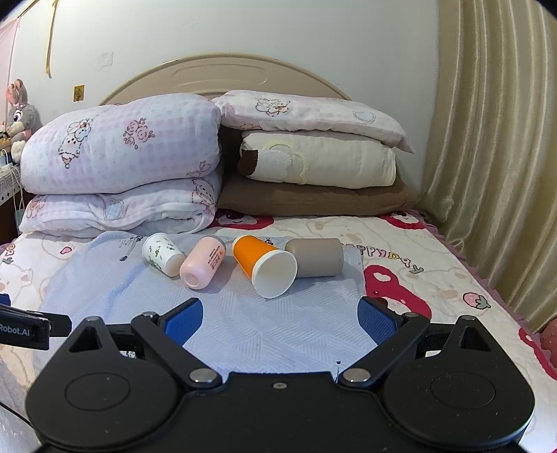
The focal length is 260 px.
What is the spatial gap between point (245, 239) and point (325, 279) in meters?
0.18

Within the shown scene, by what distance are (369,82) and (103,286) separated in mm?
1304

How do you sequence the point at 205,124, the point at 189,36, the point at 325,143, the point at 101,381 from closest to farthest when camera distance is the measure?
the point at 101,381 < the point at 205,124 < the point at 325,143 < the point at 189,36

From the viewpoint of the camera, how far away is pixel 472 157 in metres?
0.86

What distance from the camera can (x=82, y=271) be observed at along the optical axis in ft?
1.48

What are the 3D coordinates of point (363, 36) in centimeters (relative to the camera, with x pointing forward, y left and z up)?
(89.6, -39.5, 97.5)

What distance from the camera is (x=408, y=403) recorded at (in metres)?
0.04

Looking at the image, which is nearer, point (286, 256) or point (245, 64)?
point (286, 256)

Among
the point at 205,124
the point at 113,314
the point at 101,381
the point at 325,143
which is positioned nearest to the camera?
the point at 101,381

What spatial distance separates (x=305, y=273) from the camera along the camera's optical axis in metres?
0.48

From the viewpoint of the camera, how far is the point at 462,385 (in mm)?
45

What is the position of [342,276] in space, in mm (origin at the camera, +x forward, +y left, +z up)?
(520, -128, -71)

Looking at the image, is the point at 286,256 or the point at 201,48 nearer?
the point at 286,256

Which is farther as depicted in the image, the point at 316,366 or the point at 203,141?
the point at 203,141

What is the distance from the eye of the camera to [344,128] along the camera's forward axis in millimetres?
701

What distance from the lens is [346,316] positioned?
42.1 cm

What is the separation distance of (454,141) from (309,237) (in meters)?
0.93

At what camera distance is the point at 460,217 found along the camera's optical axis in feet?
3.27

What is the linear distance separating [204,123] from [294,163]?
0.27m

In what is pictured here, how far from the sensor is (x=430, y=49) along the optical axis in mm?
921

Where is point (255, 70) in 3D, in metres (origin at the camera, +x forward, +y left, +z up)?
(0.907, 0.105, 0.716)

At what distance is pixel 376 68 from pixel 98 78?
1379 mm

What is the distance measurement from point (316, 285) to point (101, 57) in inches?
55.84
